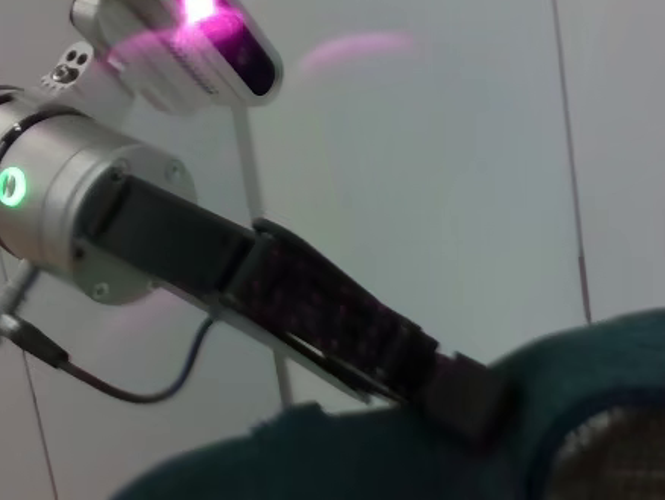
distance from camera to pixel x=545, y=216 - 24.9 inches
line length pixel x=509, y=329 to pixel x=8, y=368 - 38.1 inches
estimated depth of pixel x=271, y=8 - 41.8 inches
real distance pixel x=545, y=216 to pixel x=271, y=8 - 21.3 inches
